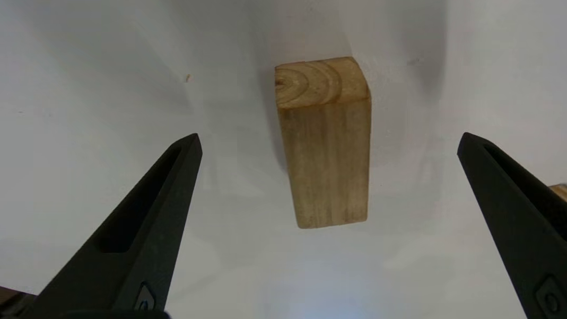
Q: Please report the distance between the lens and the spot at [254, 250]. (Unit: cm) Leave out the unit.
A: 20.2
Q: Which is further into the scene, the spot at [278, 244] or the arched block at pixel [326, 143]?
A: spot at [278, 244]
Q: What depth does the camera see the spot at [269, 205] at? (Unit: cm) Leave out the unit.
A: 17.7
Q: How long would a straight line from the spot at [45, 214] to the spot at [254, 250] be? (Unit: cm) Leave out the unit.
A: 10.6
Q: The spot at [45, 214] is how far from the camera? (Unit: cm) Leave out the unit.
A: 17.5
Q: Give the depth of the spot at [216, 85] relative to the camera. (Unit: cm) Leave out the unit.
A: 13.2
